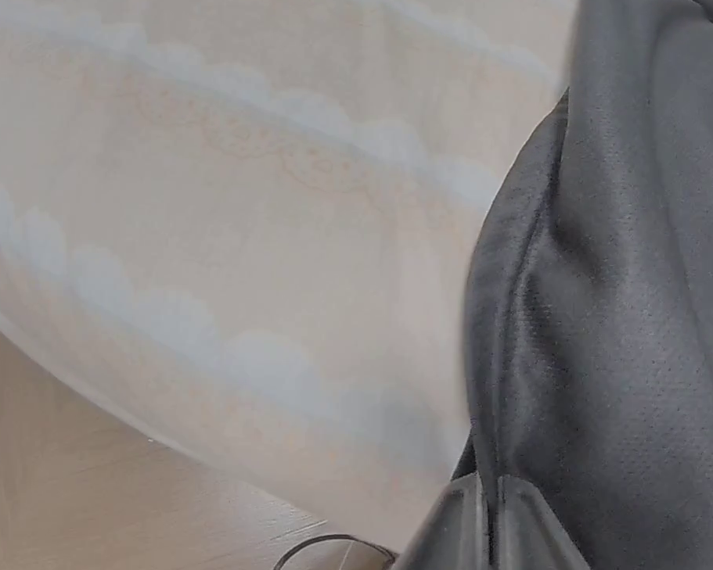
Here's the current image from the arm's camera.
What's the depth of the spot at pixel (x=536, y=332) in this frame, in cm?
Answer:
9.9cm
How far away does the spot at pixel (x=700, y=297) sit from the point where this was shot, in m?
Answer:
0.102m
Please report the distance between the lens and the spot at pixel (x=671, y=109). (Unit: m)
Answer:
0.137m
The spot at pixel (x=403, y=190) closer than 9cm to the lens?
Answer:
no
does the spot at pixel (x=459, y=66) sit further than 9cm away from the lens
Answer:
yes
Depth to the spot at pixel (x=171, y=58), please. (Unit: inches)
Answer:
5.4in
